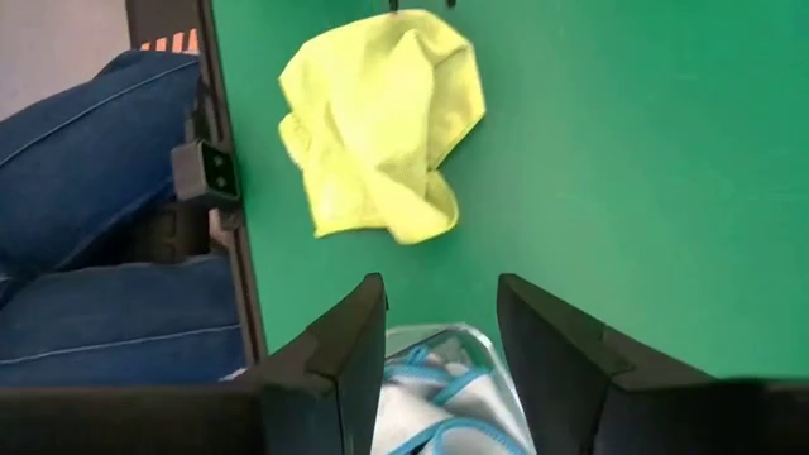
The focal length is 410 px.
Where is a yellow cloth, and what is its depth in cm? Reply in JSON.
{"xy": [381, 81], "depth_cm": 29.0}
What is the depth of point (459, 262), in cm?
32.3
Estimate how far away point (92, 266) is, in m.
0.565
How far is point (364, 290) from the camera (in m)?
0.089
